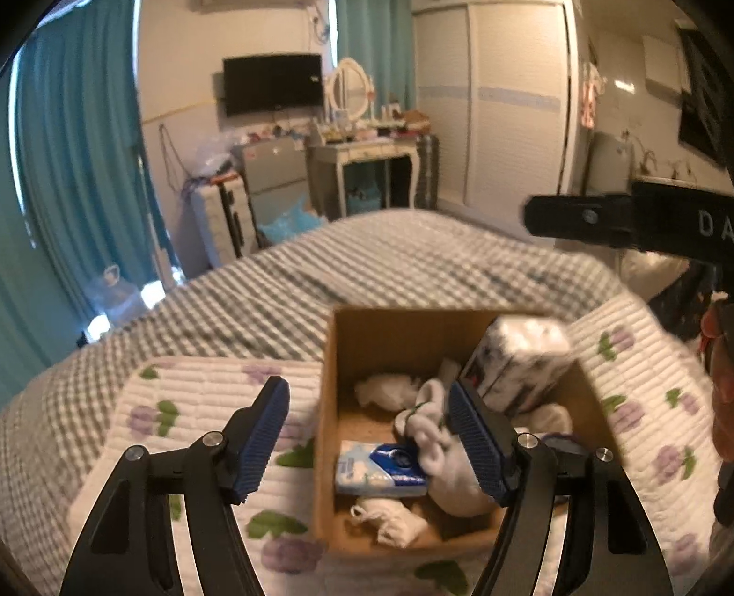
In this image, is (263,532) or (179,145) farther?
(179,145)

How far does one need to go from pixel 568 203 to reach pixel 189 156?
198.2cm

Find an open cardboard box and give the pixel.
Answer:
(341, 368)

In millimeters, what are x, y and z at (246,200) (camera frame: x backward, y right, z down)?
(-1464, -675, -551)

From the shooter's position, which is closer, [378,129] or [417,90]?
[378,129]

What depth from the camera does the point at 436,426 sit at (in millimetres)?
204

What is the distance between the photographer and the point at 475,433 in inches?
3.42

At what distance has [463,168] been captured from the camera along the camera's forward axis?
220.8 cm

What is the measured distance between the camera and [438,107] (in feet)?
6.863

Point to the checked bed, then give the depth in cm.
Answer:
[369, 265], 47.2 cm

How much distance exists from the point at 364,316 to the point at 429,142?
2274mm

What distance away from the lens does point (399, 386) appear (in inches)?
10.65

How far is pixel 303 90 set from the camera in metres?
1.611

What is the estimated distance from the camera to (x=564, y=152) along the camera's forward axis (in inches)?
57.77

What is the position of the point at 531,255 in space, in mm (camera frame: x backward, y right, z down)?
(-413, 266, -71)

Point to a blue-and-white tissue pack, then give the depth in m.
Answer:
(373, 471), 0.196 m

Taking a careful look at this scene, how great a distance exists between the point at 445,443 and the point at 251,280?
371 mm

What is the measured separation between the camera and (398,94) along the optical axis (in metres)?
2.078

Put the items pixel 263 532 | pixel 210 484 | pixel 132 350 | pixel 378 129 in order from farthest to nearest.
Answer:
pixel 378 129, pixel 132 350, pixel 263 532, pixel 210 484

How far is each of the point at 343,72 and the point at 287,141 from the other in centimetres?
84.1
